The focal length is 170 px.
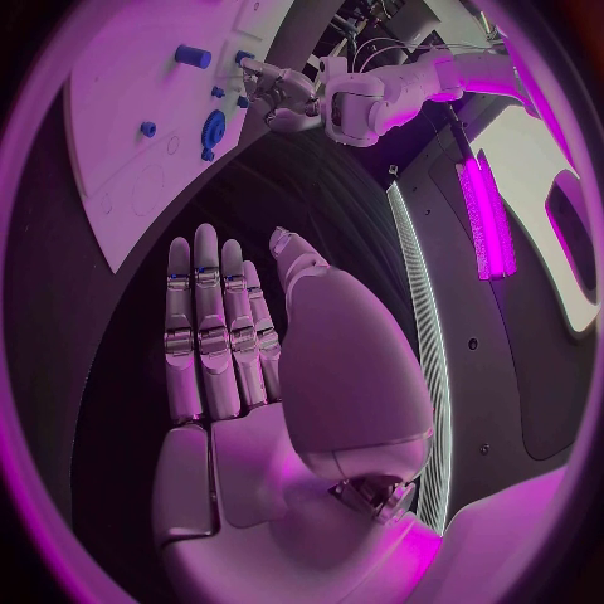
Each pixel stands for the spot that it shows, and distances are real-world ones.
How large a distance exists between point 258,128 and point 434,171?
2.266m

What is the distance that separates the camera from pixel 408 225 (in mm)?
1720

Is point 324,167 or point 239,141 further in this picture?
point 324,167

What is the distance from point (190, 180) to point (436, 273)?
1.828 metres

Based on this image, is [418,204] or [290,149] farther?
[418,204]

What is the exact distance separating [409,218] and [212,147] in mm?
2243

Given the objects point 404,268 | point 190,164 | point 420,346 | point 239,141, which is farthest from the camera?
point 404,268

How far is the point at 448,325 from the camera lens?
105.4cm

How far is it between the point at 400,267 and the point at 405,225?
0.603 m

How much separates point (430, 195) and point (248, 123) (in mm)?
2137

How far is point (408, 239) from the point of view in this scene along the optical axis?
167.5 cm

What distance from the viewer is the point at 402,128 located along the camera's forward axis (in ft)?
5.220

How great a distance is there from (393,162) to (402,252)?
126.6 centimetres

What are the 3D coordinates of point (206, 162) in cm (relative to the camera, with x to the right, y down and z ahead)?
(-19.2, -23.7, 28.8)

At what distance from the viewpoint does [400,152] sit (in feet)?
6.038

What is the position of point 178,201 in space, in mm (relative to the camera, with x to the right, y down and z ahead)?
(-236, -158, 268)

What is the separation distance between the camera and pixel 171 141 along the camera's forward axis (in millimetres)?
160

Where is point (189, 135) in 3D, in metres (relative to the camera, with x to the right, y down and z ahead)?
(-0.170, -0.210, 0.187)

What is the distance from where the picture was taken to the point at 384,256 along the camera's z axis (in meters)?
1.310

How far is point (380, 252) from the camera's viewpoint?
128.9 centimetres

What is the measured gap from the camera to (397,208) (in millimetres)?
1966

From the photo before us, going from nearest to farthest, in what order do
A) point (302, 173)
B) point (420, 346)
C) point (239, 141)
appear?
point (239, 141) → point (302, 173) → point (420, 346)

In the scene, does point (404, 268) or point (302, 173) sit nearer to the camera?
point (302, 173)
